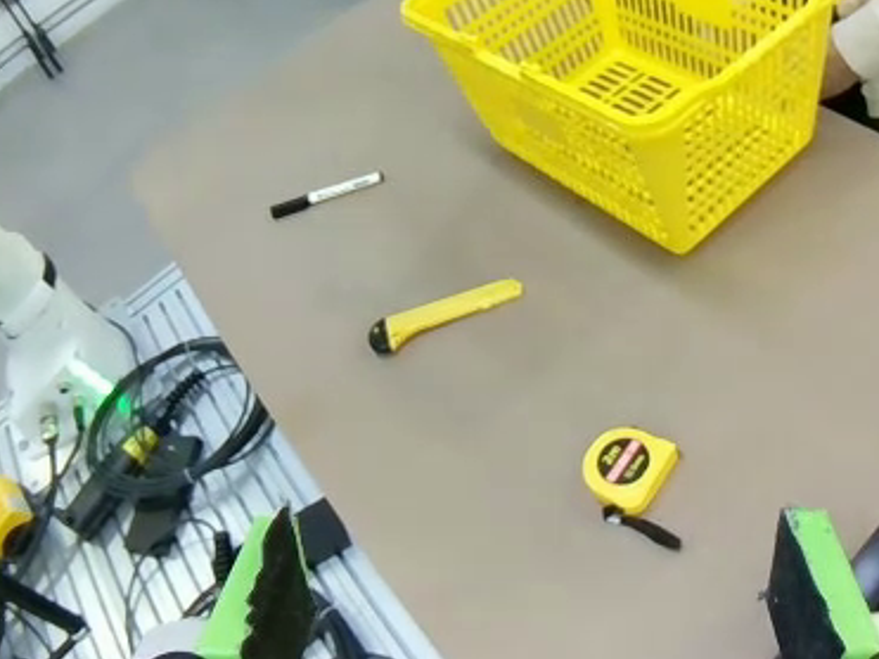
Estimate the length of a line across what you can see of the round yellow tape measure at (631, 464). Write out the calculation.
Real size ≈ 7.2 cm
Opposite edges: (631, 427), (631, 525)
Size in pixels = 525 − 427 = 98 px
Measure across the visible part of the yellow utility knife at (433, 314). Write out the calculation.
Real size ≈ 14.1 cm
Opposite edges: (370, 343), (513, 280)
Size in pixels = √((513 − 370)² + (343 − 280)²) = 156 px
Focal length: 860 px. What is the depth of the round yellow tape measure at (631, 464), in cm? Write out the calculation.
Distance from the camera = focal length × real size ÷ size in pixels = 860 × 7.2 ÷ 98 = 63.2 cm
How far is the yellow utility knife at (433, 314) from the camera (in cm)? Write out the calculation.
Distance from the camera = focal length × real size ÷ size in pixels = 860 × 14.1 ÷ 156 = 77.7 cm
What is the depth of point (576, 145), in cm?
72.1
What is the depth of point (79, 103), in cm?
343.2
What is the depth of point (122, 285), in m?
2.459
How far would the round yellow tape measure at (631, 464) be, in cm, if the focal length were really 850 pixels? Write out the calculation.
Distance from the camera = focal length × real size ÷ size in pixels = 850 × 7.2 ÷ 98 = 62.4 cm
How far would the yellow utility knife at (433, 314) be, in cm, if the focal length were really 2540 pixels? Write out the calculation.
Distance from the camera = focal length × real size ÷ size in pixels = 2540 × 14.1 ÷ 156 = 229.6 cm
